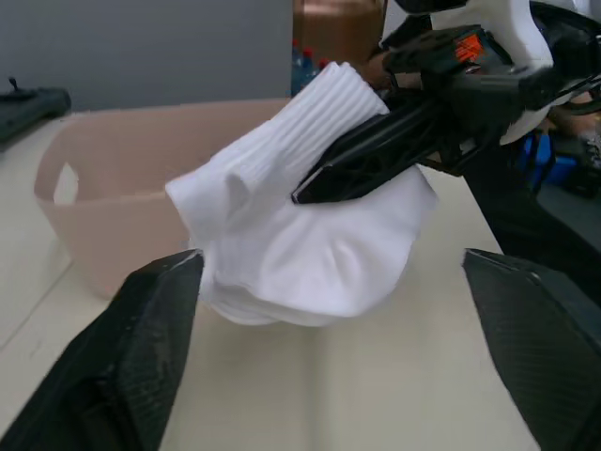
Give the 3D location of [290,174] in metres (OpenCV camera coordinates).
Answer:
(-0.004, -0.020, 0.150)

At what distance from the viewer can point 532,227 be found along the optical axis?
0.829m

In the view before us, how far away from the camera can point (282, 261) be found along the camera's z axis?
15.5 centimetres

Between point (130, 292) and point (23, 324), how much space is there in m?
0.284

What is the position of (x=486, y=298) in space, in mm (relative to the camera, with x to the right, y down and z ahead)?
(45, 18, 89)

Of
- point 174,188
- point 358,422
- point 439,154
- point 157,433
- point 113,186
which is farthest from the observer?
point 113,186

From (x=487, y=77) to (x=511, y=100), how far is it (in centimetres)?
1.2

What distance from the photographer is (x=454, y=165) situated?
163mm

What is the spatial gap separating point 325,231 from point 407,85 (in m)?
0.074

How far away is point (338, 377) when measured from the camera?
9.63 inches

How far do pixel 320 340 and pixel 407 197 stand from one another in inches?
5.52

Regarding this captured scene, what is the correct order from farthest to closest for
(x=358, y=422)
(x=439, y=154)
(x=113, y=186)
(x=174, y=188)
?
(x=113, y=186) → (x=358, y=422) → (x=439, y=154) → (x=174, y=188)

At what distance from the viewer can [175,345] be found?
0.077 m

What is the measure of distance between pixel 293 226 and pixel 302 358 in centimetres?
13.4

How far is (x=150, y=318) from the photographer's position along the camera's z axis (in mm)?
66

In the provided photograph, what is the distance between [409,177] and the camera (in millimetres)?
171

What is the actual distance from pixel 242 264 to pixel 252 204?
0.98 inches

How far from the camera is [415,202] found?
0.172 meters

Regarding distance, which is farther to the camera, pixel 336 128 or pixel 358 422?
pixel 358 422

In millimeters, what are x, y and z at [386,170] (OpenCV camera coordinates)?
(36, -22, 153)

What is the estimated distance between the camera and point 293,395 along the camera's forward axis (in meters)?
0.234

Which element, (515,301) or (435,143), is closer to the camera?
(515,301)

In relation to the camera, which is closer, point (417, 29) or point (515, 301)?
point (515, 301)
